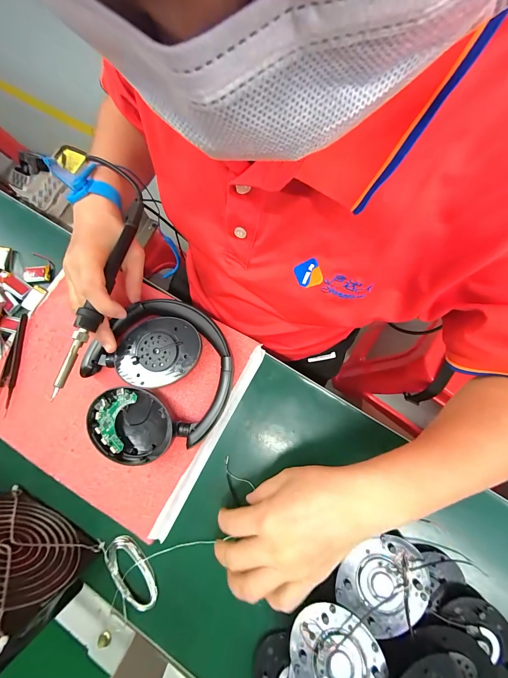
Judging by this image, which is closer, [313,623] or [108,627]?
[313,623]

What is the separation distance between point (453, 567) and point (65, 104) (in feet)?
6.260

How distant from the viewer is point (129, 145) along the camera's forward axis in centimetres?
34.6

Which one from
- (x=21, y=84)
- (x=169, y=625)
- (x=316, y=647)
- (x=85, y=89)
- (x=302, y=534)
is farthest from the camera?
(x=85, y=89)

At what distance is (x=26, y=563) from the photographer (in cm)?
23.2

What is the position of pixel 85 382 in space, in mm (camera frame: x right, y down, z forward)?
(-193, 50, 315)

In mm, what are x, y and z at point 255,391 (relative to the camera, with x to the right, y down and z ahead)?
(2, 59, 311)

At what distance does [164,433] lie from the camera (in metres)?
0.291

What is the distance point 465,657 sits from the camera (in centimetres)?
23.6

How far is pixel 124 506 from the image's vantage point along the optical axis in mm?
287

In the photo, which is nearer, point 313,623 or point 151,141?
point 313,623

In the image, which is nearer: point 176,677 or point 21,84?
point 176,677

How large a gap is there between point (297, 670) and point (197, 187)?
431 millimetres

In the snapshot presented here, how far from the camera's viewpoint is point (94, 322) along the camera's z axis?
0.847 feet

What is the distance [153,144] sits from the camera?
27.8cm

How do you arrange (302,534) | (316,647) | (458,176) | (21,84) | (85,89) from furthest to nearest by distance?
(85,89) > (21,84) > (316,647) > (302,534) > (458,176)

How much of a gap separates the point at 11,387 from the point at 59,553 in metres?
0.186

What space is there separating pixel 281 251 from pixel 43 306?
11.68 inches

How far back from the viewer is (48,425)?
1.011ft

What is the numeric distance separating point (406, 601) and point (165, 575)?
22.8 centimetres

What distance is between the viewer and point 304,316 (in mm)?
309

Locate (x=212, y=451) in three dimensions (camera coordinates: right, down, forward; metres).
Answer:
(-0.046, 0.123, 0.301)

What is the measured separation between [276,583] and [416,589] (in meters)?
0.138
